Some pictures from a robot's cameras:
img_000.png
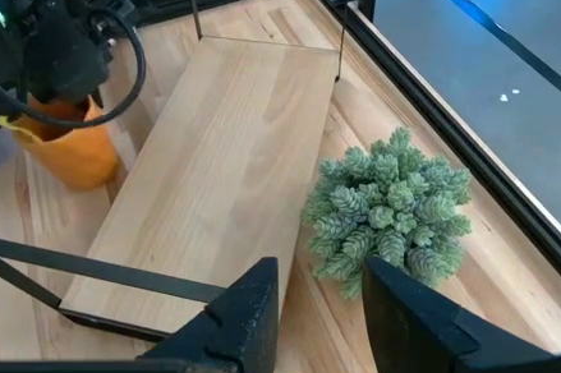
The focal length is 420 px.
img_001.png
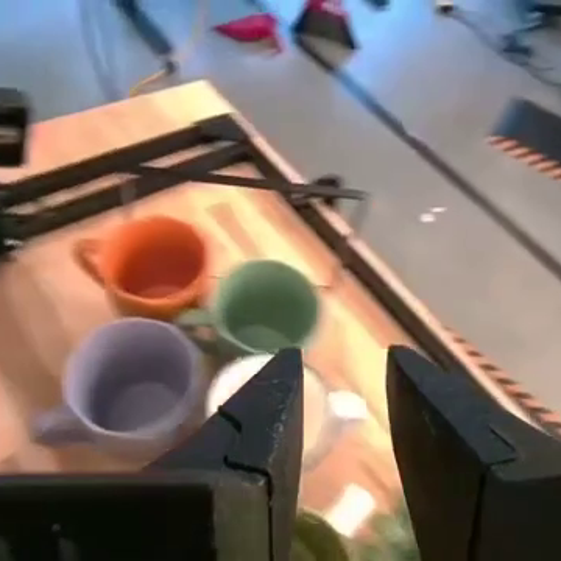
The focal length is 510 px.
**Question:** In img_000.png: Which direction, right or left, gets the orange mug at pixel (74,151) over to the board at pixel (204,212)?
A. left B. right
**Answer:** B

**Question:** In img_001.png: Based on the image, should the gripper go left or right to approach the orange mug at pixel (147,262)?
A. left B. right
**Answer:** A

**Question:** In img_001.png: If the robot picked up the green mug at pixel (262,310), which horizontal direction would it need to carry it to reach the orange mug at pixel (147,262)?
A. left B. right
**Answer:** A

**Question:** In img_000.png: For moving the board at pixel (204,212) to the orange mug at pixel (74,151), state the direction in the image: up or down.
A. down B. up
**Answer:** B

